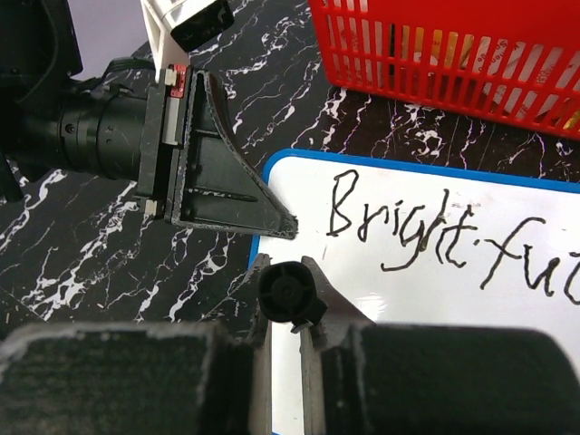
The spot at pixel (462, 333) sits 3 centimetres from the camera.
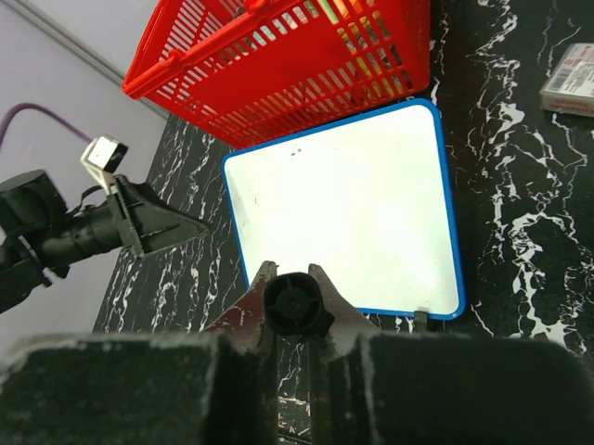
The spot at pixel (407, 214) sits 35 centimetres from the camera.
